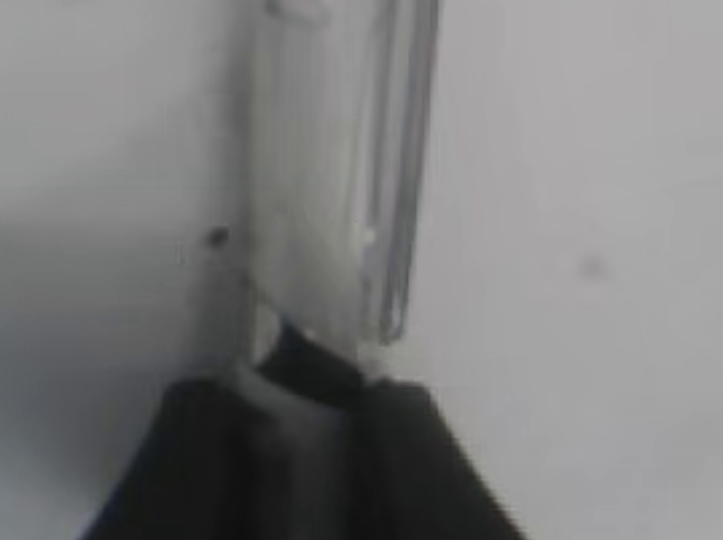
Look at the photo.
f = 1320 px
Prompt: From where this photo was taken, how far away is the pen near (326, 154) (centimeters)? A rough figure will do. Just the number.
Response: 11

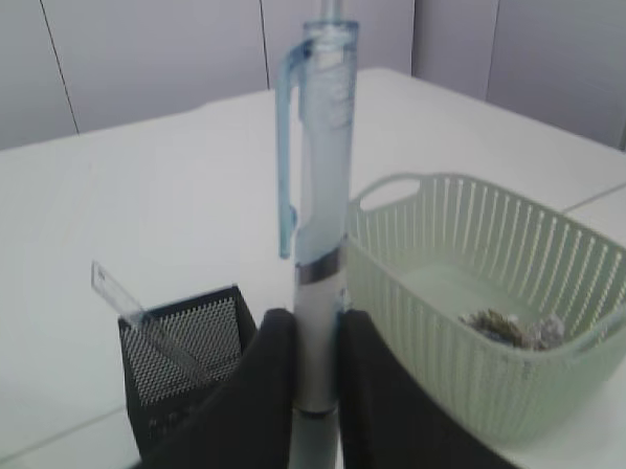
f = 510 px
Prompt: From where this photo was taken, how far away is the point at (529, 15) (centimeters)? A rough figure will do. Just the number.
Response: 100

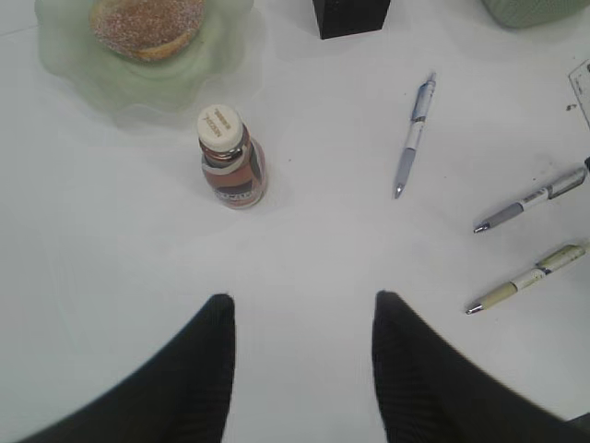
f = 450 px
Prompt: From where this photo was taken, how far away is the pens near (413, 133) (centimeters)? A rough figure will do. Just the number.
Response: 49

